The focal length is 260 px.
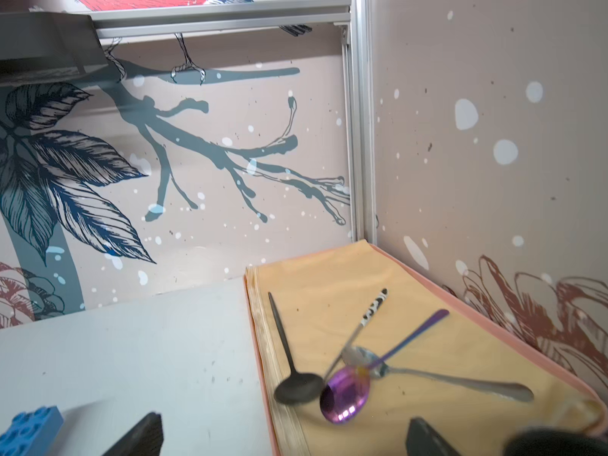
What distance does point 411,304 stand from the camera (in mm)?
302

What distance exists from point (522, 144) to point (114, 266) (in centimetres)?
60.6

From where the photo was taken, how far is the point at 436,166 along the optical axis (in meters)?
0.40

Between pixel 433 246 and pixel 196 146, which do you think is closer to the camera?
pixel 433 246

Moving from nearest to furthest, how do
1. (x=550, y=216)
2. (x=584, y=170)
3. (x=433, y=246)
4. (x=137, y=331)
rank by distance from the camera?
(x=584, y=170) < (x=550, y=216) < (x=137, y=331) < (x=433, y=246)

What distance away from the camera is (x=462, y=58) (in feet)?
1.06

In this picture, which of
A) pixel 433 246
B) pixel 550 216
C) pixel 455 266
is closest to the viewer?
pixel 550 216

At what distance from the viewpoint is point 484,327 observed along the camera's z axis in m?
0.26

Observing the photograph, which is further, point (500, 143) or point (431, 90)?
point (431, 90)

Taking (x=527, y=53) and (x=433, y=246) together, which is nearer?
(x=527, y=53)

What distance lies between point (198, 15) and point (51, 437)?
520mm

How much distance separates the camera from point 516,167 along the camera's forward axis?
0.970 ft

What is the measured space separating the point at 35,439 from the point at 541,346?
1.433 feet

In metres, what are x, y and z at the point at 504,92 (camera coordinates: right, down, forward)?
(0.213, -0.136, 0.290)

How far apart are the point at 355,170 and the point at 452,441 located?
45.2 centimetres

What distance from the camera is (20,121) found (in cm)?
38.9

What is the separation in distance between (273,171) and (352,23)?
0.909 feet

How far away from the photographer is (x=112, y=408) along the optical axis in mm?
223

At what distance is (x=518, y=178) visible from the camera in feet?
0.97

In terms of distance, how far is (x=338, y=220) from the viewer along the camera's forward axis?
49.0 centimetres

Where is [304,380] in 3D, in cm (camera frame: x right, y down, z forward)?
(-0.1, 12.8, 23.1)

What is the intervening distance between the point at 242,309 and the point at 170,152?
325 millimetres

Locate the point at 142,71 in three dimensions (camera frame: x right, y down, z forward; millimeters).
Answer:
(-279, -250, 417)
